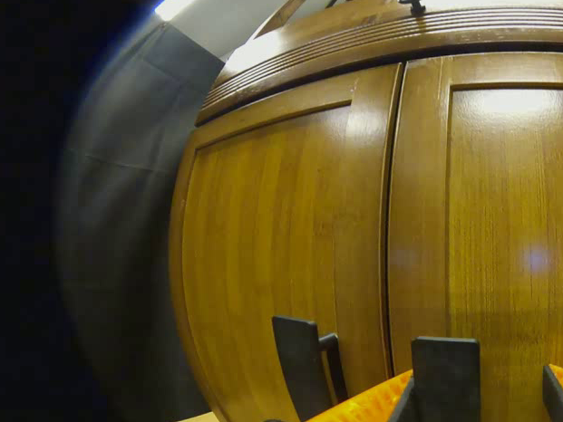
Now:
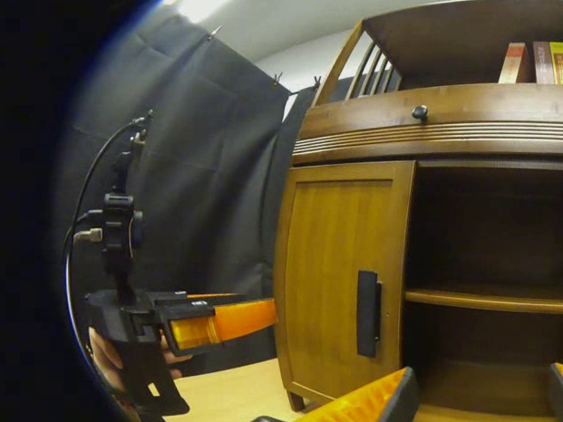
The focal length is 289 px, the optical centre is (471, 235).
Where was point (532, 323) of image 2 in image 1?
out of view
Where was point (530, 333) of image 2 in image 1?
out of view
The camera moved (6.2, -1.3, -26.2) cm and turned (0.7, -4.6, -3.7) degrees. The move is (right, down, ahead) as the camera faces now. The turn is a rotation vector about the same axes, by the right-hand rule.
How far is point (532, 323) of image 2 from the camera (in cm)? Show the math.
In image 1: out of view, so can't triangulate
Depth ~ 76.7 cm
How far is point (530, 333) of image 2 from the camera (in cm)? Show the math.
In image 1: out of view, so can't triangulate
Depth ~ 76.4 cm
